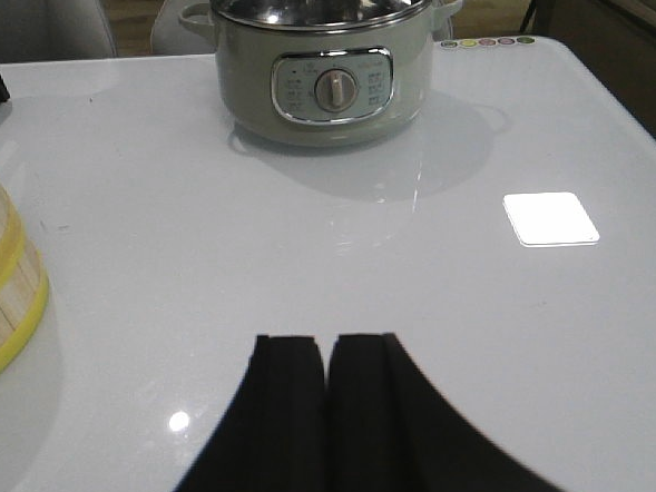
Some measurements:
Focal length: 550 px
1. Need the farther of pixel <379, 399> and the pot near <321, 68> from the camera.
The pot near <321, 68> is deeper.
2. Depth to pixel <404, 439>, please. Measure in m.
Somewhere near 0.083 m.
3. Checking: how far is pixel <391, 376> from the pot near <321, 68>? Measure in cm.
roughly 44.8 cm
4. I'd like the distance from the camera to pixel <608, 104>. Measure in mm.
Its depth is about 656 mm.
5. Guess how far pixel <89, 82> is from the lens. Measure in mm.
Maybe 738 mm.
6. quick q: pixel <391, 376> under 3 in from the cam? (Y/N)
N.
